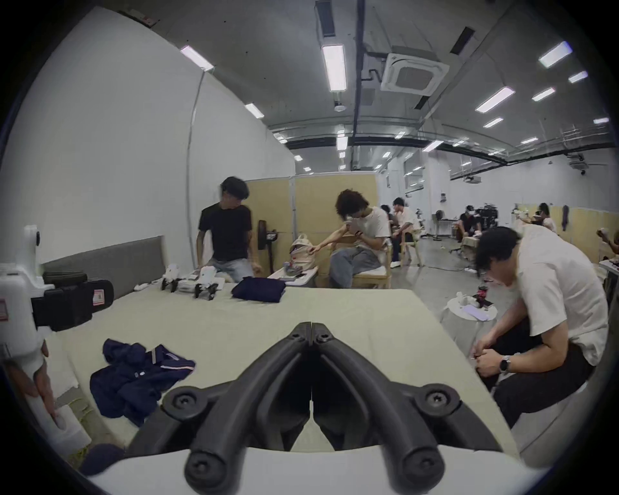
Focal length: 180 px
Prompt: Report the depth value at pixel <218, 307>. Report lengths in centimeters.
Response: 88.8 cm.

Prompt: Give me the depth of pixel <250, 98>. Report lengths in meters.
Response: 4.788 m.

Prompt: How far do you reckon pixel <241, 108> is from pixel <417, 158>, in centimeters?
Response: 677.6 cm.

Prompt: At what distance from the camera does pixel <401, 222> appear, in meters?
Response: 3.008 m.

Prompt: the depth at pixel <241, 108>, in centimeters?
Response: 255.1 cm.

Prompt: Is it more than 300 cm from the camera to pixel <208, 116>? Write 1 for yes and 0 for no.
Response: 0

